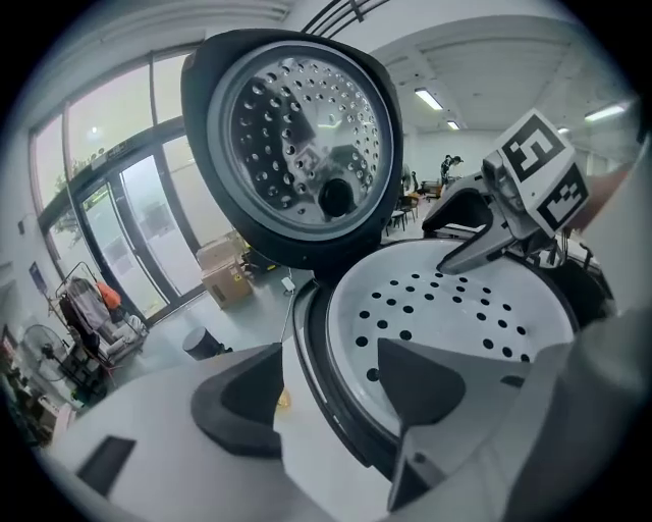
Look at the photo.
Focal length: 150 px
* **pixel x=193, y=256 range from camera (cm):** 196.6
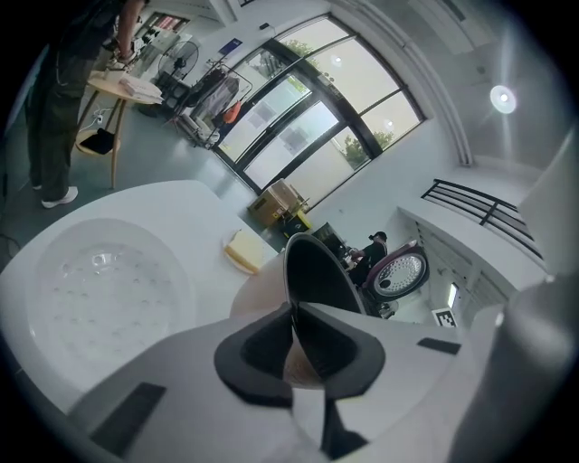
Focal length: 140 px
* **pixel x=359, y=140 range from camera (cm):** 234.9
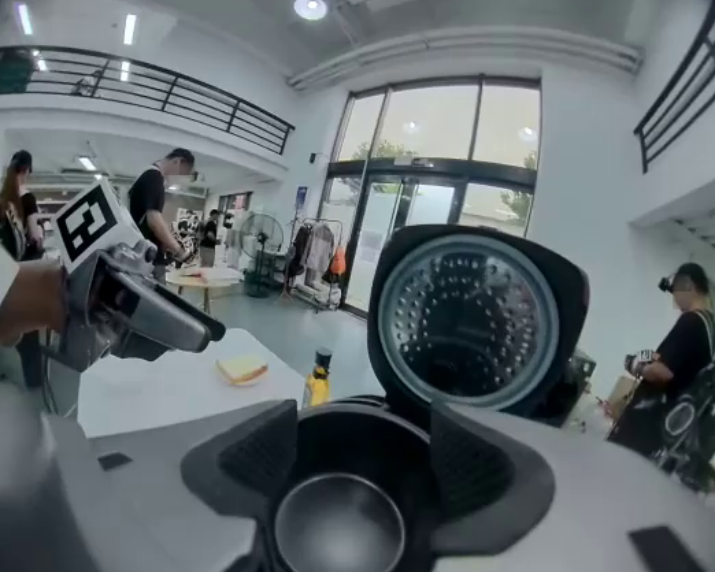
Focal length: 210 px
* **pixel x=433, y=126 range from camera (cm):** 272.1
